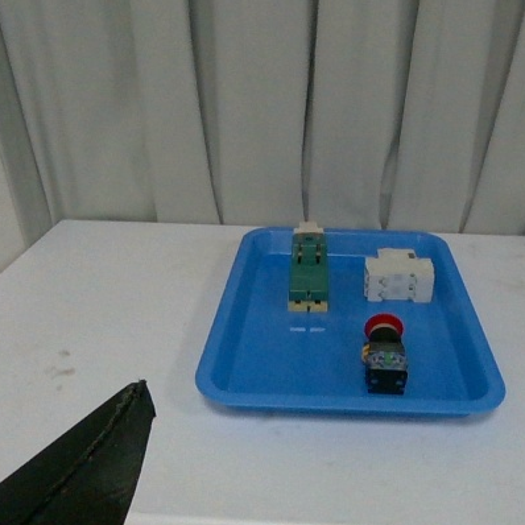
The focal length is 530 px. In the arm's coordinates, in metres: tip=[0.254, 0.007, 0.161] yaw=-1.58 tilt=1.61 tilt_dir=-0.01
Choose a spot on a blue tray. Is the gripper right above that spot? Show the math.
Blue tray: pixel (271, 358)
Going straight down, the gripper lands: below the picture
Gap right in the picture ≈ -0.042 m
Gap up in the picture ≈ 0.335 m
Picture right, in the arm's axes = (cos(yaw), sin(yaw)) = (cos(-1.58), sin(-1.58)) = (-0.009, -1.000)
Picture up, in the arm's axes = (-sin(yaw), cos(yaw)) = (1.000, -0.009)
Move = gap right × picture right + gap up × picture up = -0.042 × (-0.009, -1.000) + 0.335 × (1.000, -0.009) = (0.335, 0.039) m
Target = tip + move = (0.254, 0.007) + (0.335, 0.039) = (0.589, 0.046) m
Distance to move = √(0.335² + 0.039²) = 0.337 m
Lined up (within 0.02 m)? 0.337 ≥ 0.02, so no
